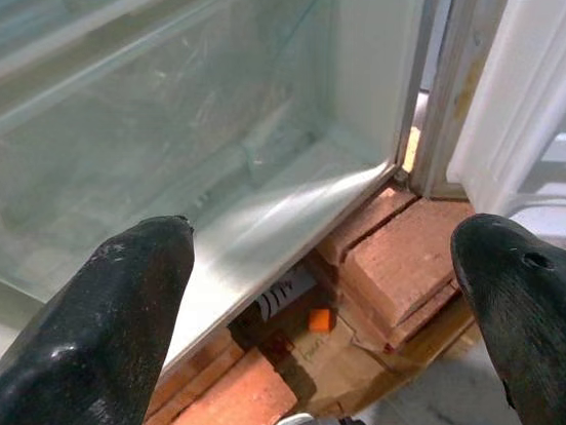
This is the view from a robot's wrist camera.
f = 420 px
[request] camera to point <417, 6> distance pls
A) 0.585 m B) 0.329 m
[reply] B
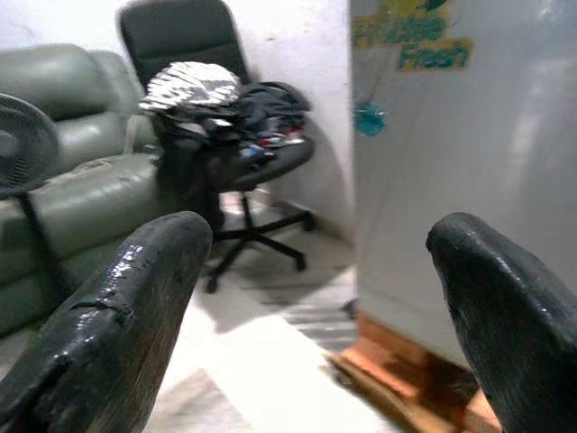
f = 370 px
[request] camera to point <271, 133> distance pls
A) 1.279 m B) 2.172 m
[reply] A
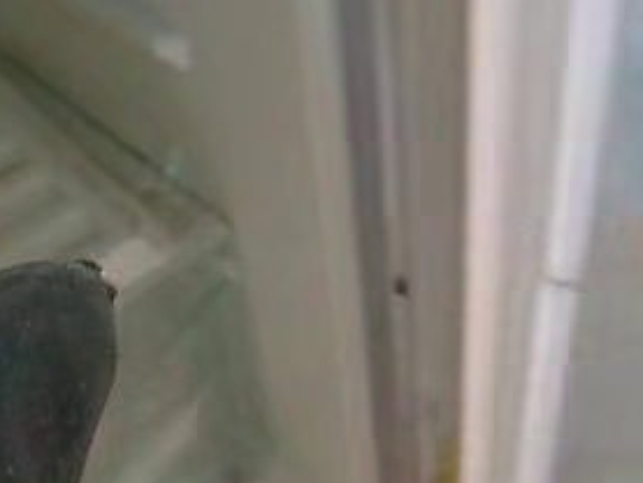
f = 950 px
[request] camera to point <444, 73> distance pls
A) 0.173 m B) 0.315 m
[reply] B
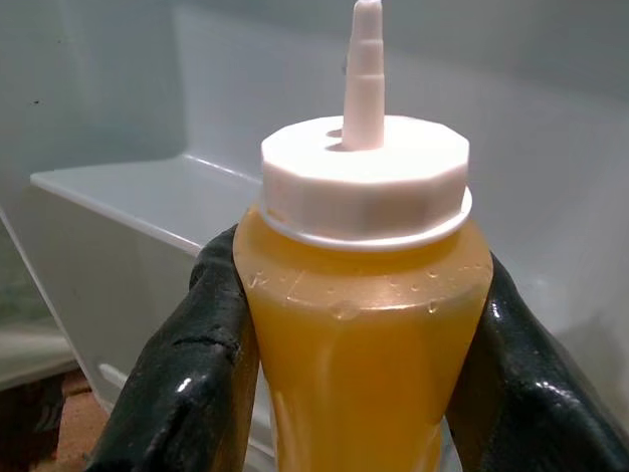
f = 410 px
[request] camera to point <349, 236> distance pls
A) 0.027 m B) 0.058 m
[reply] B
